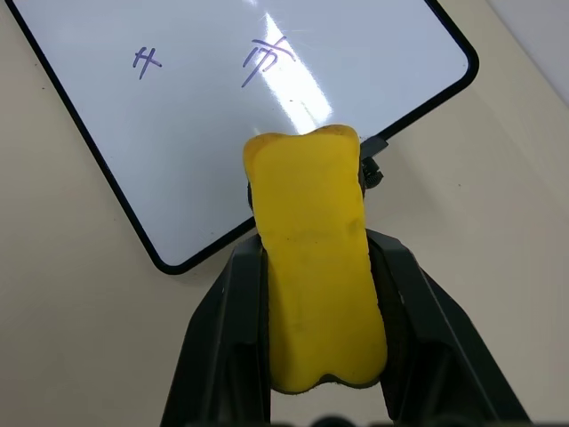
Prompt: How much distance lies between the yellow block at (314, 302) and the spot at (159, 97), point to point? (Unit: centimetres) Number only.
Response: 16.5

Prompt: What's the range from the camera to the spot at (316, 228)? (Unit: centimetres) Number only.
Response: 8.0

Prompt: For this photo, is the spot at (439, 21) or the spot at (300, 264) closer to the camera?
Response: spot at (300, 264)

